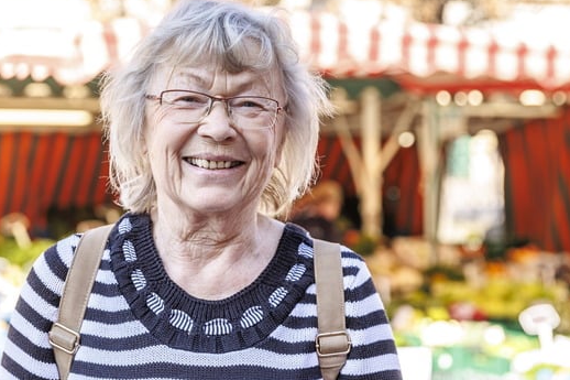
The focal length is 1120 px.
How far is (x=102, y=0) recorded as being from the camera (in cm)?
1622

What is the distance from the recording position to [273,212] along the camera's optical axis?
2.08 metres

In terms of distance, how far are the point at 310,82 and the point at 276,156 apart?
14 centimetres

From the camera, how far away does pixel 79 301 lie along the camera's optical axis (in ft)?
5.64

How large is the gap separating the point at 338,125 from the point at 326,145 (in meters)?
4.20

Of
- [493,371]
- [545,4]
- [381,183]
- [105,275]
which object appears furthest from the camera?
[545,4]

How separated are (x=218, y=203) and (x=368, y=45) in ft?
20.2

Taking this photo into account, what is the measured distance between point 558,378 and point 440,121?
5062 millimetres

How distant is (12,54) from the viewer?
7423mm

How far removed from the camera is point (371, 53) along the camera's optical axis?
25.6ft

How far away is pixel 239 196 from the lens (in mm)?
1779

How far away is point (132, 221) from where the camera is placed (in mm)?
1889

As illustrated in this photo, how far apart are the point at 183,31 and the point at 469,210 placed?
3176 centimetres

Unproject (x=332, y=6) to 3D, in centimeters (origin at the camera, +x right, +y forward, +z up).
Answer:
(89, 2143, 345)

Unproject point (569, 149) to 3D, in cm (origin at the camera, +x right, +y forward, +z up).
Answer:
(338, 1368, 48)

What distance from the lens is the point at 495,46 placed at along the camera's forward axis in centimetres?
826

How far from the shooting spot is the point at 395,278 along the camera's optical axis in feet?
32.6

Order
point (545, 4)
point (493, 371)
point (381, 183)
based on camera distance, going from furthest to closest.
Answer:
point (545, 4) > point (381, 183) > point (493, 371)

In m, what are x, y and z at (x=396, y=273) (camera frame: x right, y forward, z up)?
(0.99, 10.08, -0.75)

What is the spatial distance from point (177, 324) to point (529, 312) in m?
6.34

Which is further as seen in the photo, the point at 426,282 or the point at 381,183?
the point at 381,183

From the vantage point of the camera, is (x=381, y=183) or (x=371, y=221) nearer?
(x=371, y=221)

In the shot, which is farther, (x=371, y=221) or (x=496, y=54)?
(x=371, y=221)
